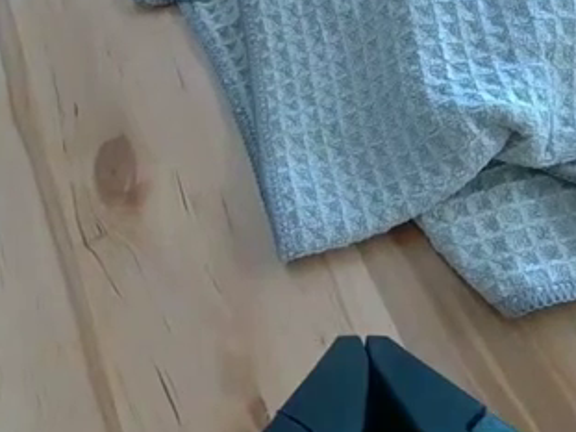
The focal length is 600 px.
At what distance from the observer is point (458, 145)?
0.166m

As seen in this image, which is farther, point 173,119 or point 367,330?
point 173,119

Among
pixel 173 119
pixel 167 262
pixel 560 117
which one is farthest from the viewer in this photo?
pixel 173 119

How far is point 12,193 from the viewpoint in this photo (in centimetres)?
22.8

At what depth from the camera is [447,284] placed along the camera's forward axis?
0.578 feet

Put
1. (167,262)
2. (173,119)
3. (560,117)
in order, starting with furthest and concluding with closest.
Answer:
(173,119), (167,262), (560,117)

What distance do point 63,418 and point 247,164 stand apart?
101 mm

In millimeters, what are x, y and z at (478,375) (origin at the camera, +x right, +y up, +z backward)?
(54, -45, -164)

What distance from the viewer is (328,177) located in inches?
7.38

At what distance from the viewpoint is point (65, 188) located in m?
0.223

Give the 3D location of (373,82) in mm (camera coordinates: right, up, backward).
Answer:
(27, 42, -191)

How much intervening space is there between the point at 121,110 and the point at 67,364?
3.80 inches

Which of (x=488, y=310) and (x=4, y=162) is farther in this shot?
(x=4, y=162)

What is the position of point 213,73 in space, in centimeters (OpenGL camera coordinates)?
(-2.7, 5.3, -23.0)

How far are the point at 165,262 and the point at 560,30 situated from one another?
140 millimetres

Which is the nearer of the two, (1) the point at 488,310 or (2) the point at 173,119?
(1) the point at 488,310

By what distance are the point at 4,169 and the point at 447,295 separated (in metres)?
0.170

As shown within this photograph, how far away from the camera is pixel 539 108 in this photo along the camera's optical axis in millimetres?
163

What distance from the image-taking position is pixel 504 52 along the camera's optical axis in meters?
0.172

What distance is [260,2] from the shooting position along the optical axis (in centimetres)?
22.0

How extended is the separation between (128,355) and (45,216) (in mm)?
65

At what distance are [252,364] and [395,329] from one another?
1.74 inches

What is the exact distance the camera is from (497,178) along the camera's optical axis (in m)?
0.177
